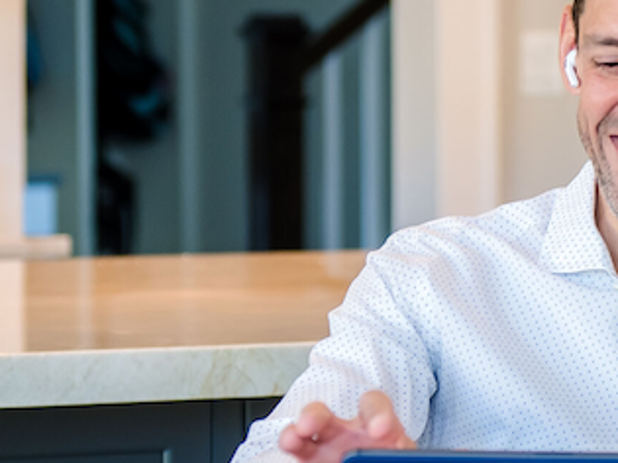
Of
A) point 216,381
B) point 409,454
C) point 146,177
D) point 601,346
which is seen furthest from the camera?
point 146,177

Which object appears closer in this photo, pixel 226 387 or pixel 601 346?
pixel 601 346

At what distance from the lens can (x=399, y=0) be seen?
4.33 meters

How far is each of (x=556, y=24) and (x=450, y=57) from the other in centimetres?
24

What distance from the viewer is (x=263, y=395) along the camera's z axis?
1996 mm

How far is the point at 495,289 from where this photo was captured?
1679 millimetres

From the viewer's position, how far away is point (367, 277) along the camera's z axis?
170cm

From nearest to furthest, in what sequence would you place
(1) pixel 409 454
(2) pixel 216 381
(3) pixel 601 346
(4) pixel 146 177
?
(1) pixel 409 454 < (3) pixel 601 346 < (2) pixel 216 381 < (4) pixel 146 177

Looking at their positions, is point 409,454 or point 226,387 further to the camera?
point 226,387

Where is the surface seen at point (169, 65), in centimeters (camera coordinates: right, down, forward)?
(-52, -61, 710)

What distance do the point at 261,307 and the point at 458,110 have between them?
1879 mm

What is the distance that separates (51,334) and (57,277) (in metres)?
0.81

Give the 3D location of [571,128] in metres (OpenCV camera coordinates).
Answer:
(0.58, -0.23, 4.25)

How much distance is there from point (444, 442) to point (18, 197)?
306cm

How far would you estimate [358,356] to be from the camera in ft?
5.27

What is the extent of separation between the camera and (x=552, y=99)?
424 centimetres

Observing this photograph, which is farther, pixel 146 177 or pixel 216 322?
pixel 146 177

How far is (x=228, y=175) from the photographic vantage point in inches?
281

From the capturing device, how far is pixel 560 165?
425 cm

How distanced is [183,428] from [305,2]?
17.5ft

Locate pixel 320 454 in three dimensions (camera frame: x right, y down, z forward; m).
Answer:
(0.01, 0.13, 1.14)

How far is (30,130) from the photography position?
21.9 feet

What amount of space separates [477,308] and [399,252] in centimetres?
10
